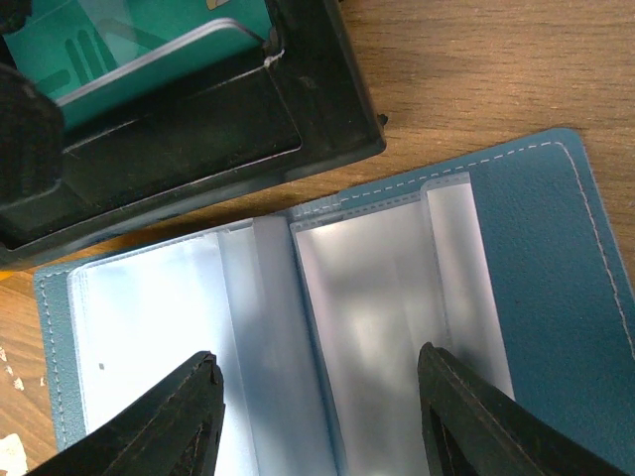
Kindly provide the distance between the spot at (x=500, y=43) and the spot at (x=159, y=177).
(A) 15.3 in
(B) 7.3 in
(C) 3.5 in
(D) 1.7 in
(C)

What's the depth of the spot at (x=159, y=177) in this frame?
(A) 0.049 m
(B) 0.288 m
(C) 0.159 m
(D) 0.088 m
(D)

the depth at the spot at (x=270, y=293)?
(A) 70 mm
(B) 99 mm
(B)

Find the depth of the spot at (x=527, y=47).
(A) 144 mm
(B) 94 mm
(B)

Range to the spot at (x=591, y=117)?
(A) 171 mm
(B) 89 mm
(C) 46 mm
(B)

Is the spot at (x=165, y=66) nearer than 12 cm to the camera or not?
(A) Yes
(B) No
(A)

